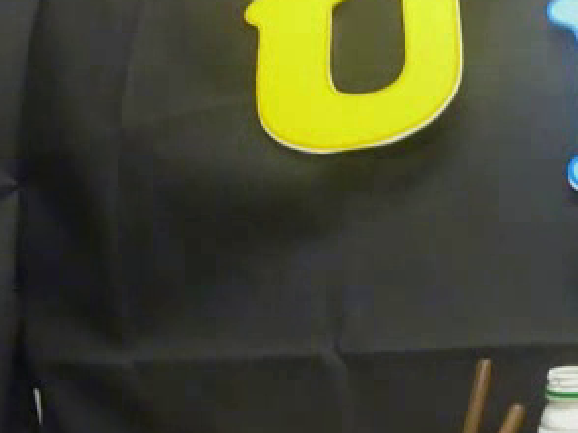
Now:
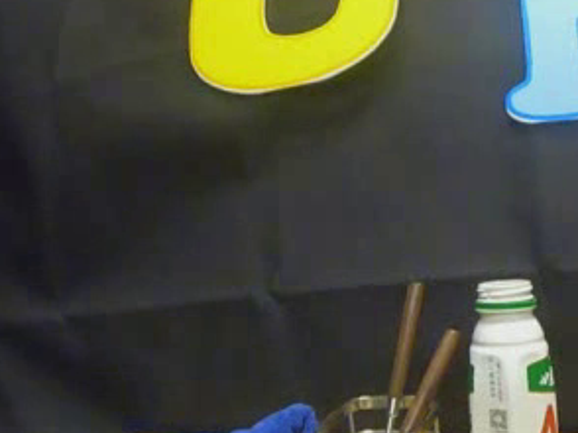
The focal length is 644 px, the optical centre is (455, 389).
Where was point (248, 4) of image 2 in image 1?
[314, 60]
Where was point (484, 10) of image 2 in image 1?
[547, 74]
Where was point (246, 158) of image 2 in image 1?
[314, 216]
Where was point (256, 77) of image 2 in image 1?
[324, 136]
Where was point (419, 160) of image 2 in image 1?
[484, 226]
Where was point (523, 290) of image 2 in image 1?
out of view
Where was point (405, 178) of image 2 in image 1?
[471, 243]
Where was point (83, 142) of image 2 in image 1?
[151, 191]
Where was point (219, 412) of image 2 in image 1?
out of view
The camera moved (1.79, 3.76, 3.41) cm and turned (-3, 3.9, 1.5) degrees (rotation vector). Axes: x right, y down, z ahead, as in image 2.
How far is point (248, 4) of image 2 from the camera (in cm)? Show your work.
Match in image 1: (314, 60)
Lens distortion: too large to triangulate
Depth ≈ 63.9 cm
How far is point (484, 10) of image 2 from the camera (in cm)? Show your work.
Match in image 1: (547, 74)
Lens distortion: too large to triangulate
Depth ≈ 60.8 cm
